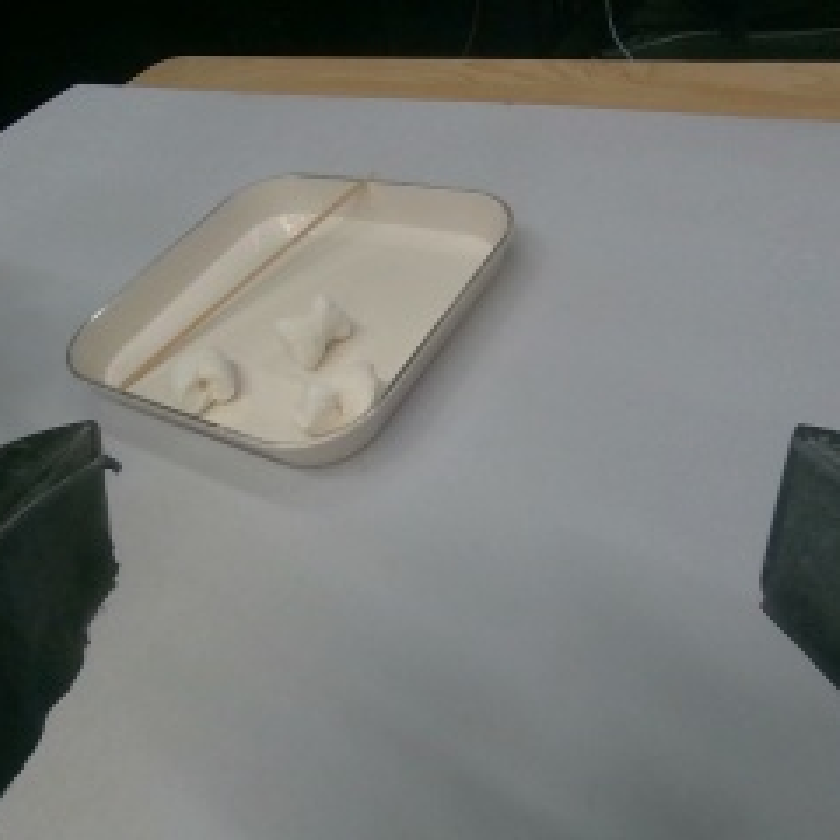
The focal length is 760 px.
Q1. Length of the straight line joining the white tray at (400, 257) and the soft white marshmallow at (204, 372)? Measure in metres.
A1. About 0.100 m.

Q2. How wide is the soft white marshmallow at (204, 372), so I know how far to open the claw? Measure in metres.
A2. About 0.023 m.

Q3. Distance of the soft white marshmallow at (204, 372) from the lens? Measure in metres.
A3. About 0.286 m.

Q4. how far away is the white tray from the camera in this shot
Measure in metres.
A4. About 0.326 m.

